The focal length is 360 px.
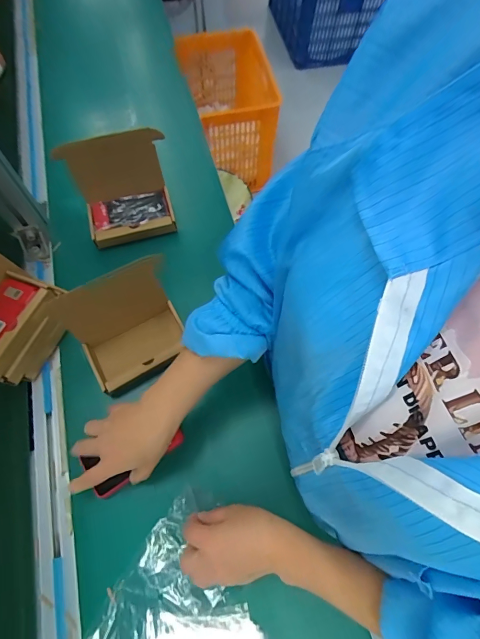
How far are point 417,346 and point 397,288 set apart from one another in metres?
0.030

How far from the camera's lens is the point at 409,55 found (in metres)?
0.187

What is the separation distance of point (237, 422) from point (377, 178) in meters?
0.350

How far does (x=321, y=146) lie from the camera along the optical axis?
0.736 feet

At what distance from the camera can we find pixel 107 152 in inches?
22.72

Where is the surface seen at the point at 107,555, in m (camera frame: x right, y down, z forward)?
(-0.154, 0.275, 0.424)

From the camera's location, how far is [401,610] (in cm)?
26.9

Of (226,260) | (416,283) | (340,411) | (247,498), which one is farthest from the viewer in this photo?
(247,498)

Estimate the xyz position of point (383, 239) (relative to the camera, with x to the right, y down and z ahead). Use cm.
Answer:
(7.2, -4.0, 18.3)

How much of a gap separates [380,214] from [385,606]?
0.291m

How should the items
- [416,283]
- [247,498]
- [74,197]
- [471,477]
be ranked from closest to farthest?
[471,477], [416,283], [247,498], [74,197]

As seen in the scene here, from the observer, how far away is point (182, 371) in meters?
0.378

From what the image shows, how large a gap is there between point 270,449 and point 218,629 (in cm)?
19.1

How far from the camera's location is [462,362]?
0.166m

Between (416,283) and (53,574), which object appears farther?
(53,574)

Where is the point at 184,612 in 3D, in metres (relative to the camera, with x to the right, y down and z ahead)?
(-0.060, 0.317, 0.393)

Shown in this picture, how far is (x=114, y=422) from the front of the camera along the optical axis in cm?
39.8

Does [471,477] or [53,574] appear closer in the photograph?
[471,477]

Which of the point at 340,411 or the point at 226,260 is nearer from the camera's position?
the point at 340,411

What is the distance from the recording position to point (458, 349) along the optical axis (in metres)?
0.168

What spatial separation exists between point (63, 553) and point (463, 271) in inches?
19.91

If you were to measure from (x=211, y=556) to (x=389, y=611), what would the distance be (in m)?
0.165

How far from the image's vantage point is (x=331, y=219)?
0.232 metres
